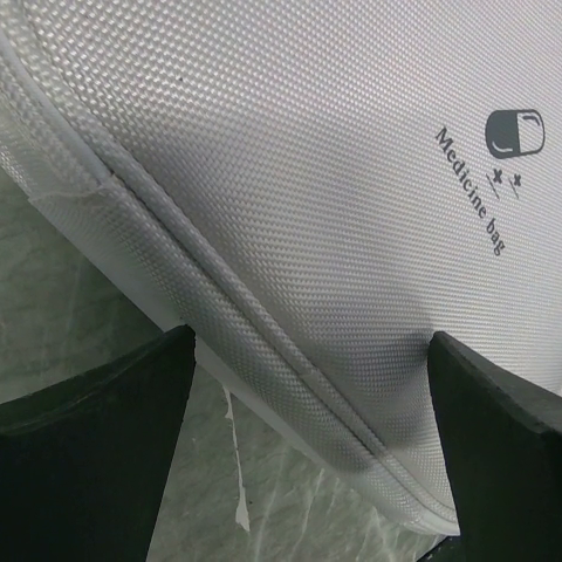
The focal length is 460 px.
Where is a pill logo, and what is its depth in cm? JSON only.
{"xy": [515, 134], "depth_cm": 16.7}
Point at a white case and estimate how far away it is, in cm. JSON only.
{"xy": [276, 170], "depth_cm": 11.5}
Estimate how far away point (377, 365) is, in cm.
13.7
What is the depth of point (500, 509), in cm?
8.6
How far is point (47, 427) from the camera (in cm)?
7.2
